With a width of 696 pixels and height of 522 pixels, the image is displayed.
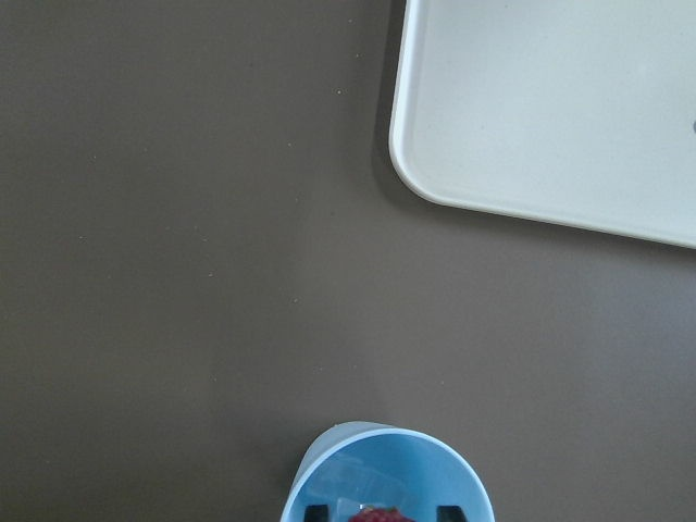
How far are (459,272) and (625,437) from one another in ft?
0.423

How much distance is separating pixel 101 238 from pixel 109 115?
0.066 metres

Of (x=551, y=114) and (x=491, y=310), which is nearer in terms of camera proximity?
(x=491, y=310)

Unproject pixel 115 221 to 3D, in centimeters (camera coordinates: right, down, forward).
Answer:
(-11.8, -2.2, 25.8)

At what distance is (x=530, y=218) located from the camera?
0.919 feet

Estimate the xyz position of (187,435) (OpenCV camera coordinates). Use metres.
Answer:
(-0.079, 0.084, 0.247)

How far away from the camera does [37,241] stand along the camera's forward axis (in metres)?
0.251

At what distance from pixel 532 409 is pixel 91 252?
0.243 metres

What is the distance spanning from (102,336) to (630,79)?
33.5cm

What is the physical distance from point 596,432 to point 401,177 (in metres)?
0.175

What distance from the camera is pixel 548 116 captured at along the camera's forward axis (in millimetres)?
298

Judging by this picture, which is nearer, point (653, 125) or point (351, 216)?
point (351, 216)

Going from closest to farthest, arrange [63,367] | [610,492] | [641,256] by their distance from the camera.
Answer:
1. [63,367]
2. [610,492]
3. [641,256]

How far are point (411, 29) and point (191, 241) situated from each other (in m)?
0.172

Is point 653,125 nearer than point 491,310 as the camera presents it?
No

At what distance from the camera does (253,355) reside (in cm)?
25.7

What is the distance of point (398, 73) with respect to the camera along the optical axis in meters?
0.282

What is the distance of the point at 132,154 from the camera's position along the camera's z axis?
10.37 inches

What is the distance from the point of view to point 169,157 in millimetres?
266

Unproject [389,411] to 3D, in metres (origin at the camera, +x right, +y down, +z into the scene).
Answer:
(0.021, 0.077, 0.262)

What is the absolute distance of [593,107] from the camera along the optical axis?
0.303 meters

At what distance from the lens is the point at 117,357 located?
0.815 ft

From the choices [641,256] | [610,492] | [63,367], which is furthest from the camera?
[641,256]
